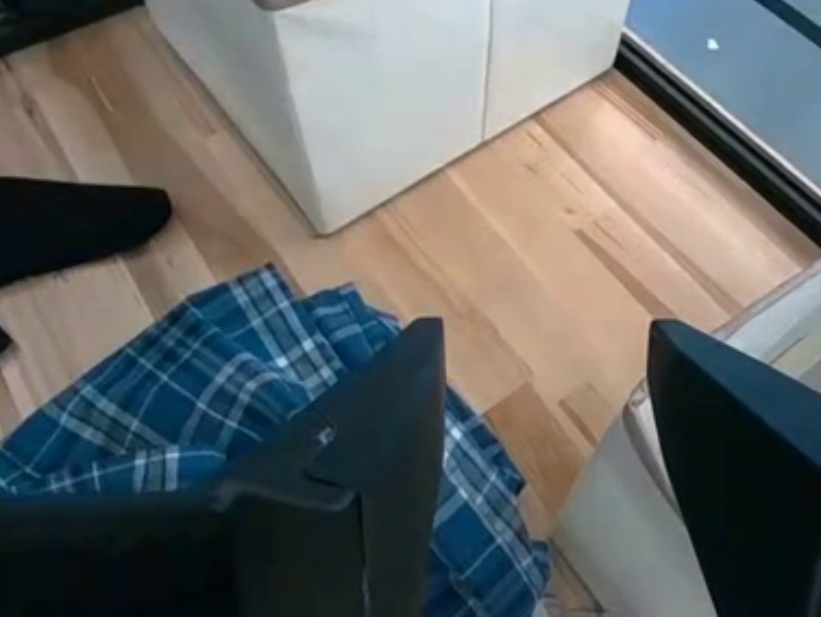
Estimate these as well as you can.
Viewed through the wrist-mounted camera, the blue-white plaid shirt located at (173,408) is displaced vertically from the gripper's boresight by 15.9 cm down.
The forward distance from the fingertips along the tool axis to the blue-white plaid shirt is 20.9 cm.
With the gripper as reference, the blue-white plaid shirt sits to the left.
